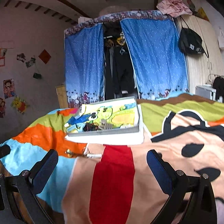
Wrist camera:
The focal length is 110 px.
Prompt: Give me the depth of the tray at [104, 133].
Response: Roughly 438 millimetres.

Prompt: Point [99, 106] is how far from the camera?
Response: Close to 659 millimetres.

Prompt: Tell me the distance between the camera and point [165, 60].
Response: Somewhere near 1008 millimetres.

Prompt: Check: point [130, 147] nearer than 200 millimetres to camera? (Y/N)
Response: N.

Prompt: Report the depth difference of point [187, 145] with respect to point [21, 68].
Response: Depth difference is -1161 millimetres.

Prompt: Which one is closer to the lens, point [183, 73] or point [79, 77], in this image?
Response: It looks like point [183, 73] is nearer.

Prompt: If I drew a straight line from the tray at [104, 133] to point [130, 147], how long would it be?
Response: 124 millimetres or so.

